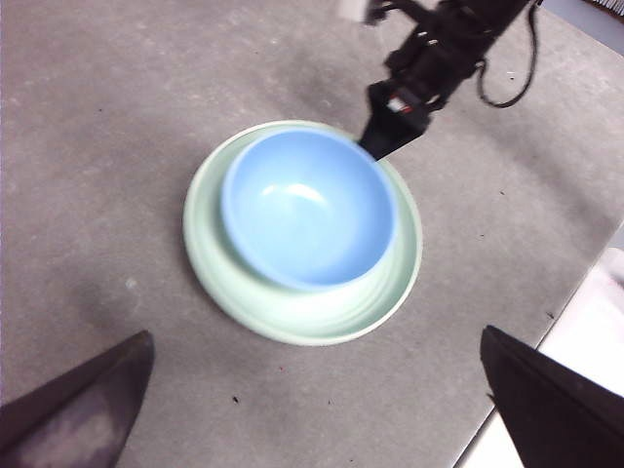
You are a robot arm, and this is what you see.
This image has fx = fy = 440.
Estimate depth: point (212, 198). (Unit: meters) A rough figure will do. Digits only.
0.38
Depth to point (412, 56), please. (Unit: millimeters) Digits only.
383
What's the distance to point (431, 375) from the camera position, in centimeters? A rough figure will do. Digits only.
39
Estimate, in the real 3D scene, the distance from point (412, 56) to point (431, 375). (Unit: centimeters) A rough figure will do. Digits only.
28
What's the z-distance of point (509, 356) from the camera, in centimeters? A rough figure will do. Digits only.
10
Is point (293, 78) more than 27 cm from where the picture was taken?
yes
